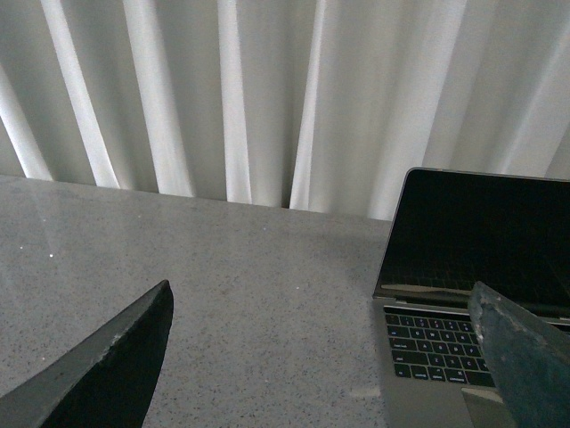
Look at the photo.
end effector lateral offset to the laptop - Right: 15.9 cm.
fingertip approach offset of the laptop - 21.3 cm.
